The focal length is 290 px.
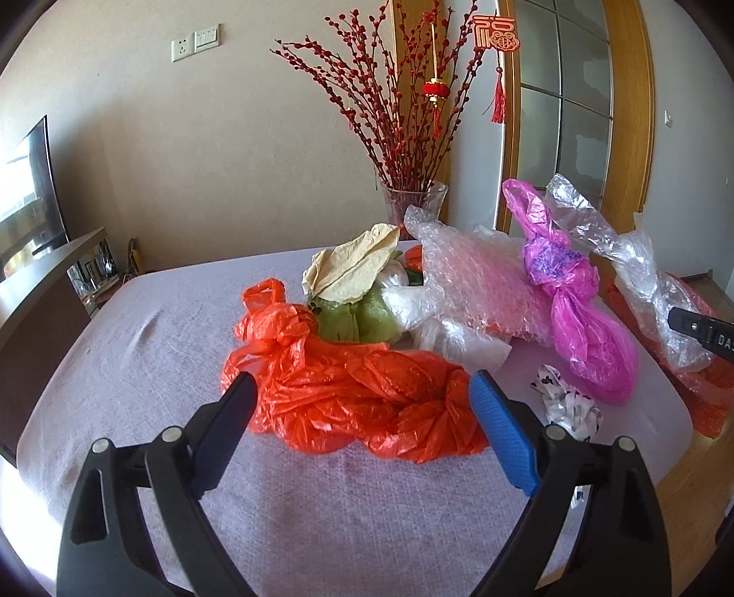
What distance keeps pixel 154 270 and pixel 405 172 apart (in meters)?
1.004

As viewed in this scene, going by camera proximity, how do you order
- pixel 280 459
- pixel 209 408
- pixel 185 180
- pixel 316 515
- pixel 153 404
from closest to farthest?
pixel 209 408, pixel 316 515, pixel 280 459, pixel 153 404, pixel 185 180

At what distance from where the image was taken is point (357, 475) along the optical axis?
0.472 ft

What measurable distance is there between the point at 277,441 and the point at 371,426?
0.239 ft

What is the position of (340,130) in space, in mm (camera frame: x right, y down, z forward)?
(-78, -488, 728)

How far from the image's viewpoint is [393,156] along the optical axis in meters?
0.462

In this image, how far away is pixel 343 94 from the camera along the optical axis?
0.658 m

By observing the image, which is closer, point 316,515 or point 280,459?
point 316,515

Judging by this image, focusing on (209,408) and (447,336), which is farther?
(447,336)

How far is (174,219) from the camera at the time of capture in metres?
0.802

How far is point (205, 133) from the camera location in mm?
662

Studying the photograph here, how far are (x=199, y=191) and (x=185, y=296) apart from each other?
0.647 metres

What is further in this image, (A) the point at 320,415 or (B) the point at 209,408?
(A) the point at 320,415

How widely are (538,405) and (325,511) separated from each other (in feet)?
0.523

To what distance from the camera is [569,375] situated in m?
0.188

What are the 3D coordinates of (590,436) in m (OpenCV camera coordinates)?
(0.129, 0.079, 0.113)

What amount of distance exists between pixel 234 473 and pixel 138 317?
0.266 m

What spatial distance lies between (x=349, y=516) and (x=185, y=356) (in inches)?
7.97

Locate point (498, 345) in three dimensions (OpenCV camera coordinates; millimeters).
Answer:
(96, 34, 191)

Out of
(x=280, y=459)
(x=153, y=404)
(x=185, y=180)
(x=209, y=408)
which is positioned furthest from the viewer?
(x=185, y=180)

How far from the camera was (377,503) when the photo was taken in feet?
0.422

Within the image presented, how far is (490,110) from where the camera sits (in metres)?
0.711

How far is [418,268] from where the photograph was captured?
258 millimetres
